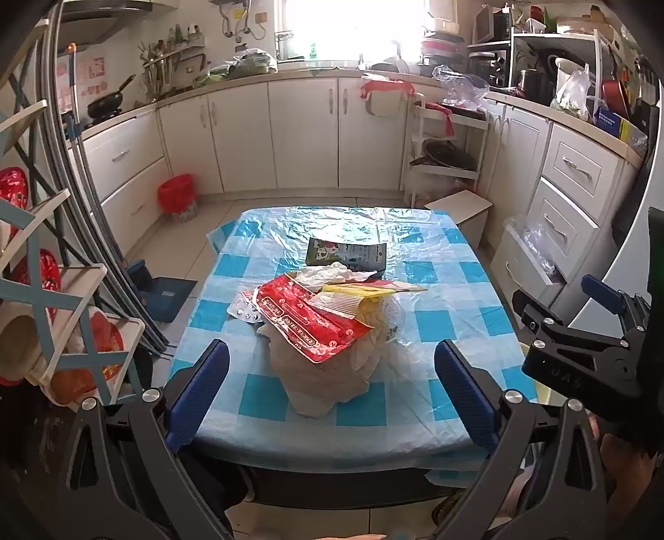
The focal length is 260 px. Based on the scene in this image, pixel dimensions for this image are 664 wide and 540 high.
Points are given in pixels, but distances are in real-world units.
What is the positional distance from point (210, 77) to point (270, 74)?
1.210 ft

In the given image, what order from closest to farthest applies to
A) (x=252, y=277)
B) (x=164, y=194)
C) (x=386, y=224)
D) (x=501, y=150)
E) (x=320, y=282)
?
1. (x=320, y=282)
2. (x=252, y=277)
3. (x=386, y=224)
4. (x=501, y=150)
5. (x=164, y=194)

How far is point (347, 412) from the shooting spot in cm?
25.2

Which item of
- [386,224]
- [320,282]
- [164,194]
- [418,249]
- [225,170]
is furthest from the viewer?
[225,170]

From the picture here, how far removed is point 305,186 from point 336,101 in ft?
1.807

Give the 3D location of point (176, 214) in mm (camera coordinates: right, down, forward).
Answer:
(-938, -338, 1336)

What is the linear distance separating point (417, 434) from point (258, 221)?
1.631 ft

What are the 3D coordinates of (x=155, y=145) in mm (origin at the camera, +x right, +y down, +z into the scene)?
(-1081, -770, 1165)

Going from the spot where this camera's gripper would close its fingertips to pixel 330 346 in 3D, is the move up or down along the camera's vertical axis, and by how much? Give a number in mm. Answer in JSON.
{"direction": "down", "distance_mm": 35}

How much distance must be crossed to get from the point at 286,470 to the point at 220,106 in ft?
5.154

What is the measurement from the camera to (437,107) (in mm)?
899

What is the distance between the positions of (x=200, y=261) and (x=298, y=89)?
100.7 centimetres

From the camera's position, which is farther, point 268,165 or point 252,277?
point 268,165

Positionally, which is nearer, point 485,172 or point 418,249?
point 418,249

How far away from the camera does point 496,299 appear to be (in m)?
0.364

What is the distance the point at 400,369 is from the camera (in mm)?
291

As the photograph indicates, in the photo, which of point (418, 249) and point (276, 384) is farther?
point (418, 249)

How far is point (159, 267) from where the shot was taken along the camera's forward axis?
1.087m

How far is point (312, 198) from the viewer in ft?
4.972

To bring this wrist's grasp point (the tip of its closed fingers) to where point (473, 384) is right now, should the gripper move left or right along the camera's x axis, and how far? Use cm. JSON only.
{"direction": "right", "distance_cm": 5.2}

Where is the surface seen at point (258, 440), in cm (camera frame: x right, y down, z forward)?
(-7.7, 18.4, 22.3)

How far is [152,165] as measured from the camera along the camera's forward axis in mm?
1172

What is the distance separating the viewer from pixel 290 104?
114.4 centimetres

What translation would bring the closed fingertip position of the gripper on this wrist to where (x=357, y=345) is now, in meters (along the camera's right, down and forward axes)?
(0.028, 0.041, 0.116)

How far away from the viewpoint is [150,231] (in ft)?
4.146

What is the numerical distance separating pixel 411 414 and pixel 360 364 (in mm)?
95

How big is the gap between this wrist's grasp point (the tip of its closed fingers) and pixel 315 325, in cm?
12.2
